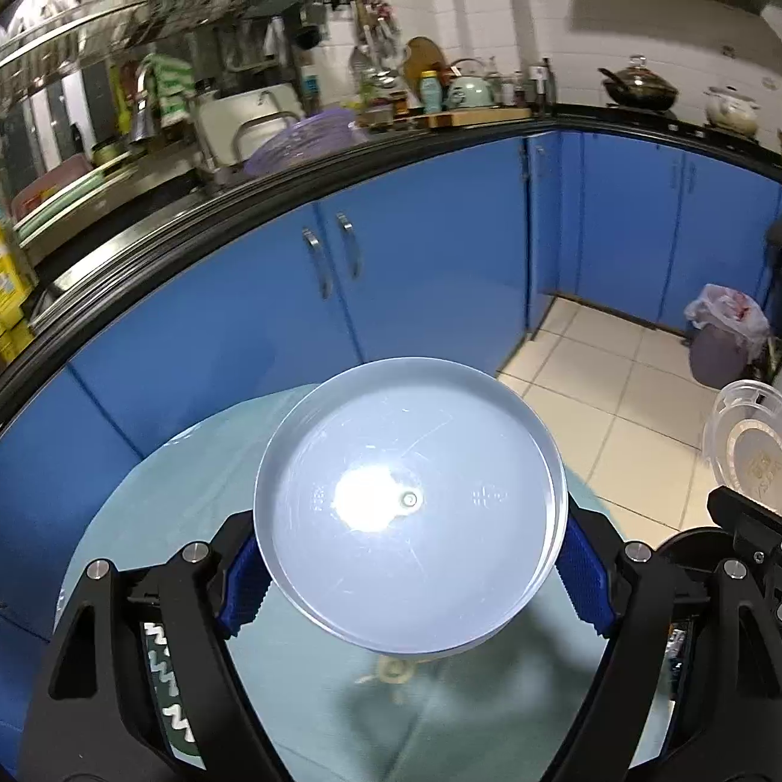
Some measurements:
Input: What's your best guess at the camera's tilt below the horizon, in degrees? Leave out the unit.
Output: 42
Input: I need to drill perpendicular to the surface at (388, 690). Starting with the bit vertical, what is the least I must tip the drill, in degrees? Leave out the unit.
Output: 0
